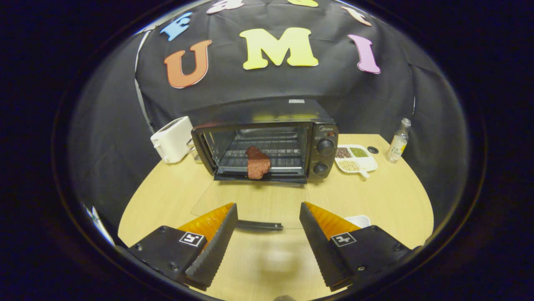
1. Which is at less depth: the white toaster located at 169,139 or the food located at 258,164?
the food
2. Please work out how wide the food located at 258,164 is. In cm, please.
5.9 cm
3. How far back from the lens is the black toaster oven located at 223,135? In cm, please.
40.1 cm
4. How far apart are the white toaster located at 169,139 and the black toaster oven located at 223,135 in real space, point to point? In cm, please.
26.5 cm
